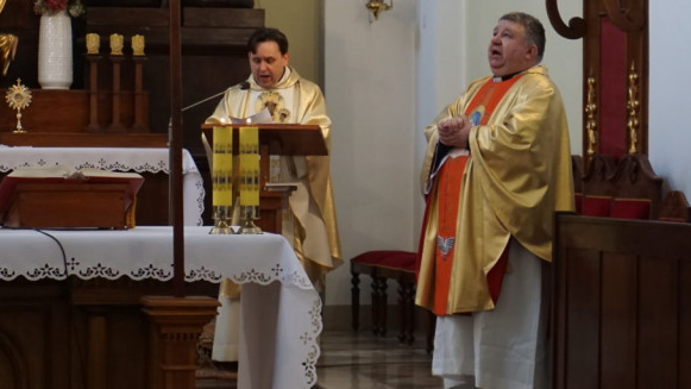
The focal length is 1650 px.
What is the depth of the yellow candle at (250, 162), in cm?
591.8
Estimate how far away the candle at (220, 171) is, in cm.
594.9
